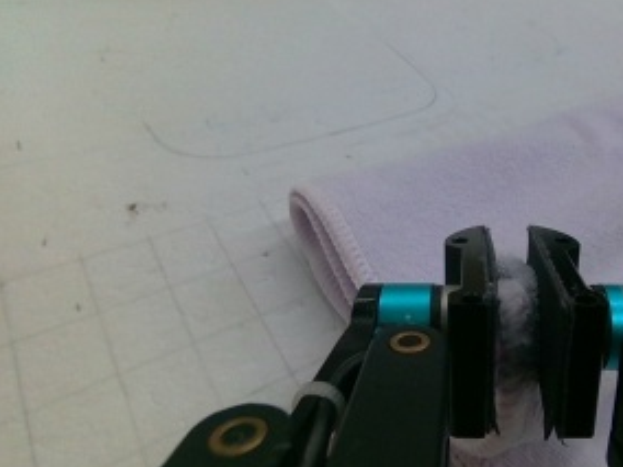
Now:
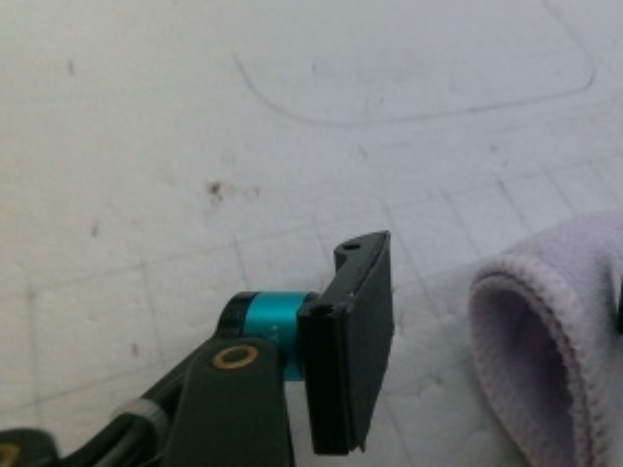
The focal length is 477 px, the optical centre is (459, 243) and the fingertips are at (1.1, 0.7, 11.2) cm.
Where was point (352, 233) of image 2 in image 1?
[236, 222]
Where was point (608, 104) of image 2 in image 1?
[447, 115]
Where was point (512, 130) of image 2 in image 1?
[364, 142]
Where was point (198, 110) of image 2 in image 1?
[117, 160]
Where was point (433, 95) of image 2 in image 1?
[301, 127]
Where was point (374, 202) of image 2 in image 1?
[253, 202]
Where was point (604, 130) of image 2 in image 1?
[442, 133]
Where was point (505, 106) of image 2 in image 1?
[360, 127]
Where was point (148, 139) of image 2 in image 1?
[80, 182]
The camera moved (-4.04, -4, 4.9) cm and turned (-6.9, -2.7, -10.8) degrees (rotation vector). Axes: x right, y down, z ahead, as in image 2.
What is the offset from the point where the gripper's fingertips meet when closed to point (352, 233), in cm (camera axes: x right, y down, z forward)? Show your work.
Same point in image 1: (236, 222)
Lens distortion: small
With the camera's turn undone = (236, 222) rotated by (6.9, 2.7, 10.8) degrees = (272, 126)
Shift in y = 126 - 233 = -107 px
Pixels from centre = 126 - 243 = -117 px
Depth = (focal length * move down - pixels from centre * move ahead) / shift = (477 * (-4) - (-117) * 4.9) / (-107) = (-1908 - (-573.3)) / (-107) = -1334.7 / (-107) = 12.5 cm
Right of the camera = (x - centre x) * depth / focal length = (352 - 459) * 12.5 / 477 = -2.8 cm
Down from the camera = (y - centre y) * depth / focal length = (233 - 243) * 12.5 / 477 = -0.3 cm
Offset = (right, down, depth) - fingertips = (-2.8, -0.3, 12.5) - (1.1, 0.7, 11.2) = (-3.9, -1.0, 1.3) cm
Between the fingers? maybe
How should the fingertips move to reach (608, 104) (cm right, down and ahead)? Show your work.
Same point in image 1: (447, 115)
Lens distortion: small
With the camera's turn undone = (447, 115) rotated by (6.9, 2.7, 10.8) degrees = (500, 53)
Shift in x = 500 - 608 = -108 px
Pixels from centre = 500 - 459 = 41 px
Depth = (focal length * move right - pixels from centre * move ahead) / shift = (477 * (-4.04) - 41 * 4.9) / (-108) = (-1927.08 - 200.9) / (-108) = -2127.98 / (-108) = 19.7 cm
Right of the camera = (x - centre x) * depth / focal length = (608 - 459) * 19.7 / 477 = 6.2 cm
Down from the camera = (y - centre y) * depth / focal length = (104 - 243) * 19.7 / 477 = -5.7 cm
Offset = (right, down, depth) - fingertips = (6.2, -5.7, 19.7) - (1.1, 0.7, 11.2) = (5.1, -6.4, 8.5) cm
Between the fingers? no
